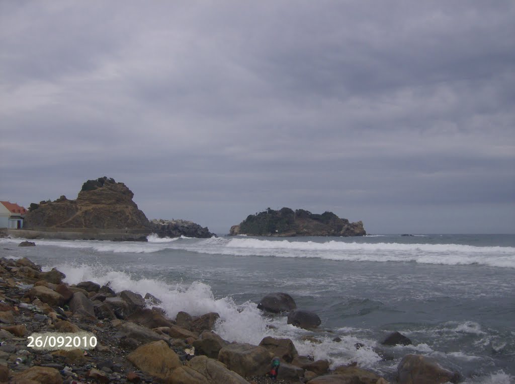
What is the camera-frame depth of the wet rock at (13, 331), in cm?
574.6
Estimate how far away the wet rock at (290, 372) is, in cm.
627.3
